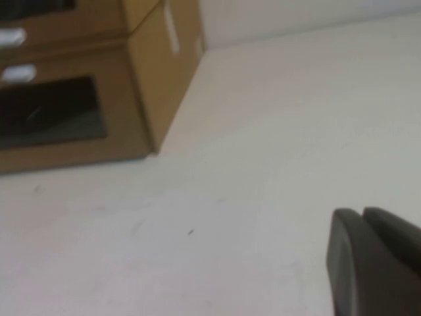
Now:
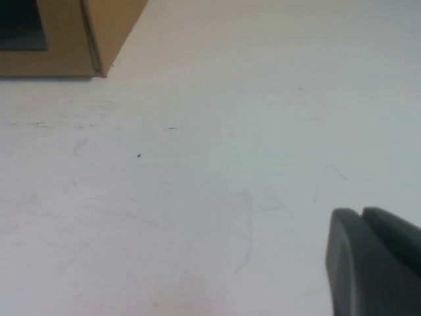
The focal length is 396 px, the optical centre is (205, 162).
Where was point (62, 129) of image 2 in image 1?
[121, 209]
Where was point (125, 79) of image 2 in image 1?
[176, 155]
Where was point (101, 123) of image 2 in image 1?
[156, 201]
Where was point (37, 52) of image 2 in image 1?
[97, 139]
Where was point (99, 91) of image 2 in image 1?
[153, 169]
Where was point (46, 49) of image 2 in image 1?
[106, 136]
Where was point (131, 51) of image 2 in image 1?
[181, 127]
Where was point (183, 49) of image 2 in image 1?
[229, 119]
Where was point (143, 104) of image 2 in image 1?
[194, 178]
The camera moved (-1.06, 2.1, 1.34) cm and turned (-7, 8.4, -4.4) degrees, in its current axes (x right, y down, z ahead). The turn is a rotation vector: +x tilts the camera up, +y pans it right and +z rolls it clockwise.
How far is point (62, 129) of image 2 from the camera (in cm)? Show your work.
Same point in image 1: (121, 209)
Lens distortion: small
Corrected for the turn = (121, 209) rotated by (7, -8.4, 4.4) degrees = (57, 152)
Parallax in y = 152 - 129 = 23 px
Pixels from centre = 152 - 162 = -10 px
Depth = (focal length · move down - pixels from centre · move ahead) / parallax = (396 · 2.1 - (-10) · 1.34) / 23 = (831.6 - (-13.4)) / 23 = 845 / 23 = 36.7 cm
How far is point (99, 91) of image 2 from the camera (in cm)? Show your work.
Same point in image 1: (153, 169)
Lens distortion: small
Corrected for the turn = (153, 169) rotated by (7, -8.4, 4.4) degrees = (93, 113)
Parallax in y = 113 - 91 = 22 px
Pixels from centre = 113 - 162 = -49 px
Depth = (focal length · move down - pixels from centre · move ahead) / parallax = (396 · 2.1 - (-49) · 1.34) / 22 = (831.6 - (-65.66)) / 22 = 897.26 / 22 = 40.8 cm
